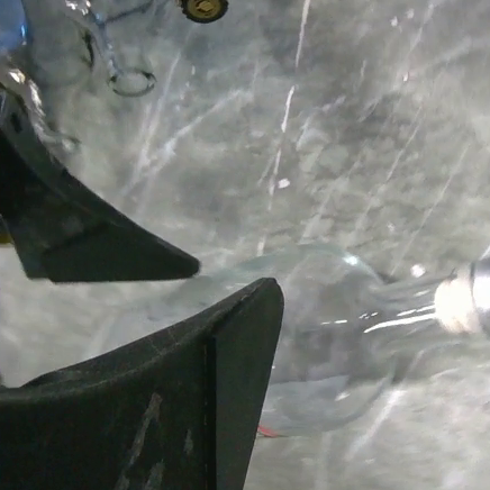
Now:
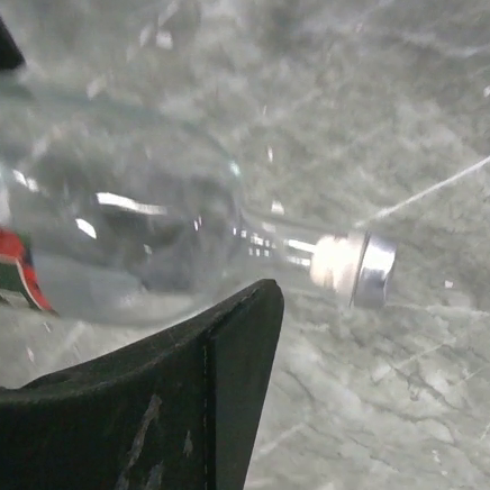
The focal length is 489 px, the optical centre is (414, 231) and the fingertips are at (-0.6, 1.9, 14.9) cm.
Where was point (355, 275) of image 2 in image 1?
[476, 313]
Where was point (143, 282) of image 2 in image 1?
[347, 378]
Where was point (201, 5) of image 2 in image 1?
[293, 141]
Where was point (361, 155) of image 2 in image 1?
[461, 185]
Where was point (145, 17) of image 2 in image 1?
[266, 175]
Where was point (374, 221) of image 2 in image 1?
out of view
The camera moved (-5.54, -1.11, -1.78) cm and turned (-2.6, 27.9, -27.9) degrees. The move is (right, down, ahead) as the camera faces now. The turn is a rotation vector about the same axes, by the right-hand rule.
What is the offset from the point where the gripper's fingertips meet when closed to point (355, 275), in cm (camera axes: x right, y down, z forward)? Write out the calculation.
In image 1: (476, 313)
Lens distortion: small
With the camera's turn undone = (476, 313) rotated by (2.6, -27.9, 27.9) degrees = (195, 256)
Disparity in x = 195 - 355 = -160 px
Pixels from centre = 195 - 414 = -219 px
Depth = (focal length · move right - pixels from centre · move ahead) / disparity = (489 · (-5.54) - (-219) · (-1.78)) / (-160) = (-2709.06 - 389.82) / (-160) = -3098.88 / (-160) = 19.4 cm
Right of the camera = (x - centre x) · depth / focal length = (355 - 414) · 19.4 / 489 = -2.3 cm
Down from the camera = (y - centre y) · depth / focal length = (275 - 231) · 19.4 / 489 = 1.7 cm
From the fingertips = (right, down, depth) - fingertips = (-2.3, 1.7, 19.4) - (-0.6, 1.9, 14.9) = (-1.7, -0.2, 4.5) cm
Between the fingers? no
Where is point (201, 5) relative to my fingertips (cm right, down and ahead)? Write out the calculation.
In image 1: (293, 141)
Lens distortion: small
With the camera's turn undone = (293, 141) rotated by (2.6, -27.9, 27.9) degrees = (74, -35)
Disparity in x = 74 - 201 = -127 px
Pixels from centre = 74 - 414 = -340 px
Depth = (focal length · move right - pixels from centre · move ahead) / disparity = (489 · (-5.54) - (-340) · (-1.78)) / (-127) = (-2709.06 - 605.2) / (-127) = -3314.26 / (-127) = 26.1 cm
Right of the camera ≈ -11.5 cm
Down from the camera ≈ -12.2 cm
From the fingertips = (right, down, depth) - fingertips = (-11.5, -12.2, 26.1) - (-0.6, 1.9, 14.9) = (-10.9, -14.1, 11.2) cm
Between the fingers? no
